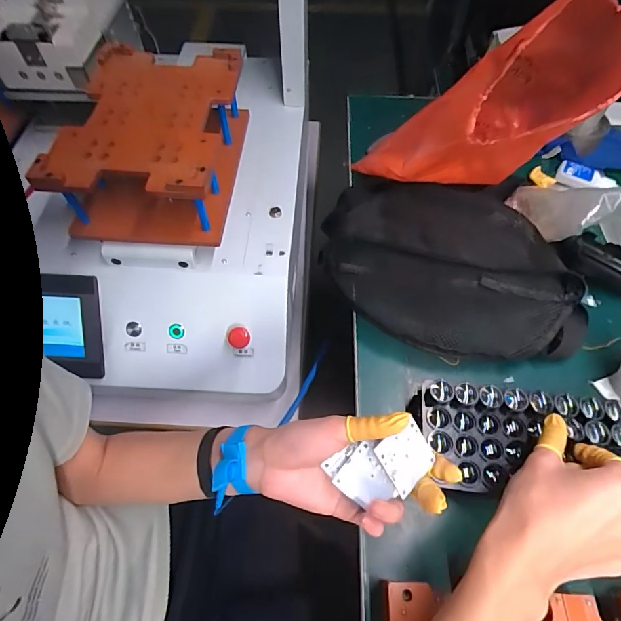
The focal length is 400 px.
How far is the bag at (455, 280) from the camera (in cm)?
51.0
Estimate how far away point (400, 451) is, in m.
0.312
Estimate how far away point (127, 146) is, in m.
0.480
